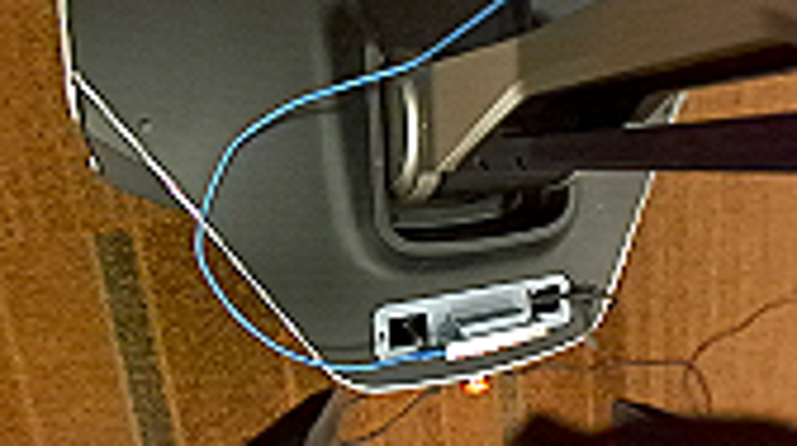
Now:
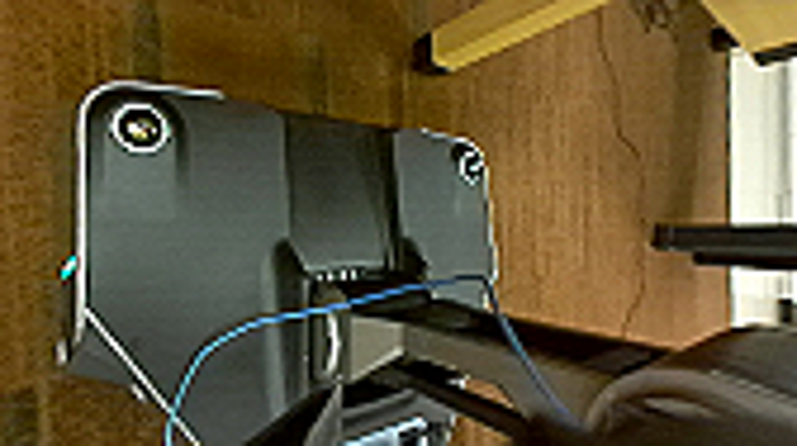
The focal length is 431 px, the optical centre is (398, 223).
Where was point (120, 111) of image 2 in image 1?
out of view
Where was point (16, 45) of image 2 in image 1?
out of view
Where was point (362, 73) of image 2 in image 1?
out of view
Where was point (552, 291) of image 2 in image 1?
hidden
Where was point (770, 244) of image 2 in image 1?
out of view
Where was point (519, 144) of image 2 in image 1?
out of view
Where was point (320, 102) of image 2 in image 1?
out of view
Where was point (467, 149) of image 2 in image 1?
out of view
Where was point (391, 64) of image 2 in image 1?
out of view
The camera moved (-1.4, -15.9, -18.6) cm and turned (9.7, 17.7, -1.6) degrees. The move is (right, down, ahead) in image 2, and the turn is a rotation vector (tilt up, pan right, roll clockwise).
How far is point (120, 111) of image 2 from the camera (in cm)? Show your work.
Same point in image 1: out of view, so can't triangulate
Estimated depth ≈ 46.3 cm
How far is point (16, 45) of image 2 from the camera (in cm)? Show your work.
Same point in image 1: out of view, so can't triangulate
Estimated depth ≈ 63.5 cm
